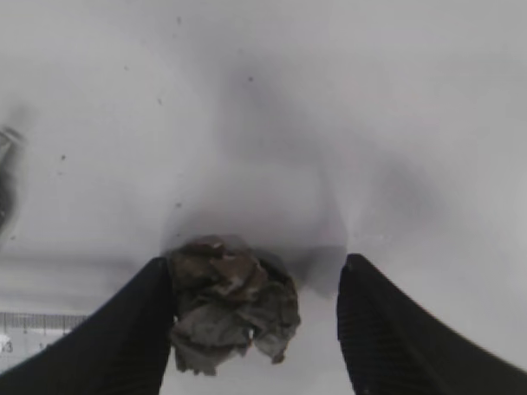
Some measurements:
**Question:** does the crumpled paper ball @ (230, 313) fall within 4cm of gripper tips
True or false?
**Answer:** True.

